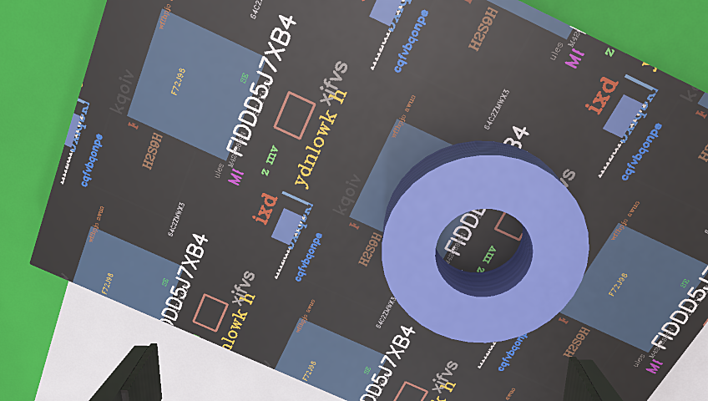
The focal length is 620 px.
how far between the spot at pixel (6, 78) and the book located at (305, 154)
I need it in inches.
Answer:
Looks like 5 in.
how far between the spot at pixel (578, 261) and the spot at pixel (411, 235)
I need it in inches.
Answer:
Looks like 2 in.
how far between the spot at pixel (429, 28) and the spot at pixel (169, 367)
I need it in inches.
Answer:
Looks like 7 in.
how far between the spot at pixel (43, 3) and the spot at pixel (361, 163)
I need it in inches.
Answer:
Looks like 5 in.
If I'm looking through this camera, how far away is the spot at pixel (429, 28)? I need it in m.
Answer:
Estimated at 0.20 m.
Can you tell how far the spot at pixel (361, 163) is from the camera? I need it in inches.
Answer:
About 9 in.
